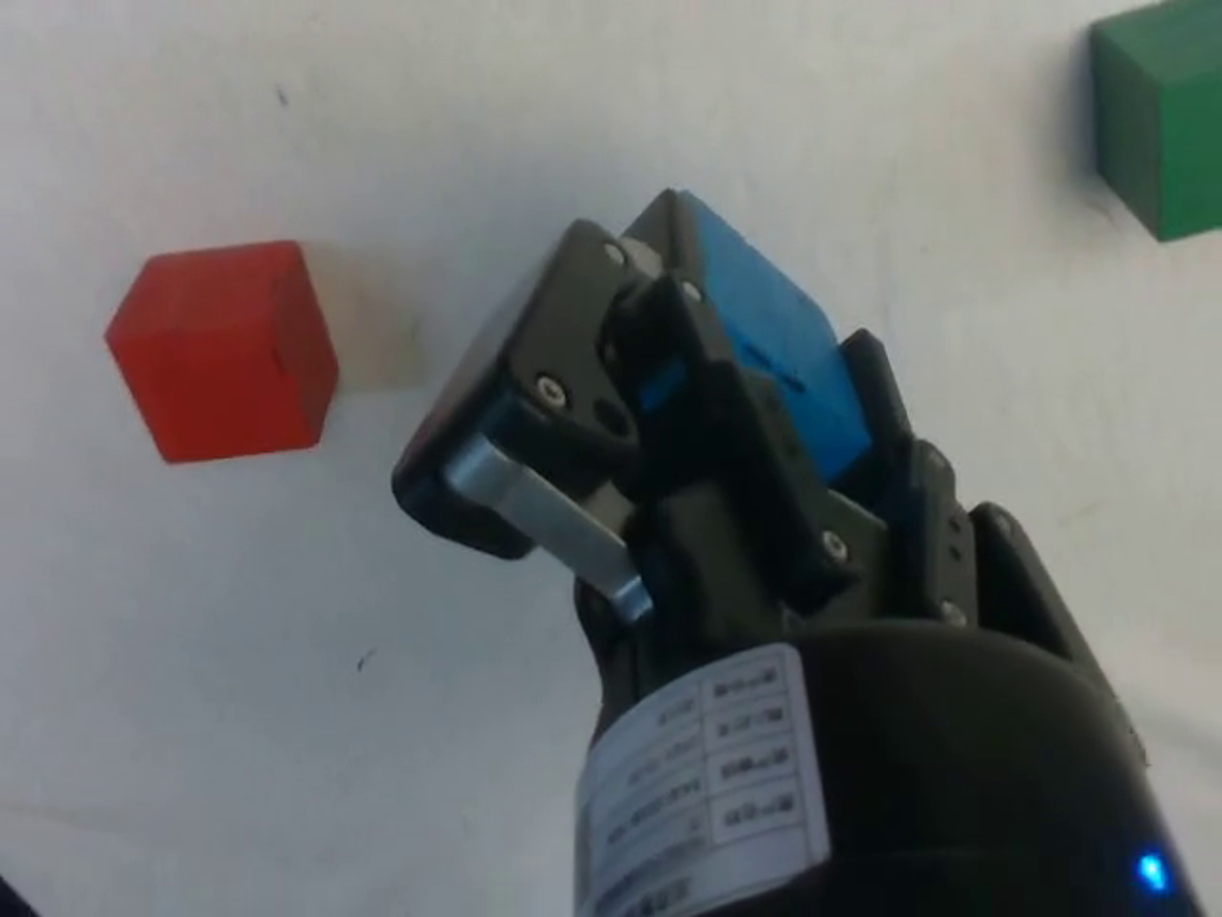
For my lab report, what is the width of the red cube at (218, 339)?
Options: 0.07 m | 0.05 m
0.07 m

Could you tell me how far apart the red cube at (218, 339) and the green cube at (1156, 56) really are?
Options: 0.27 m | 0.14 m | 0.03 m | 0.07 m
0.27 m

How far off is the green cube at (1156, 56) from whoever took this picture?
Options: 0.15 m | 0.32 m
0.32 m

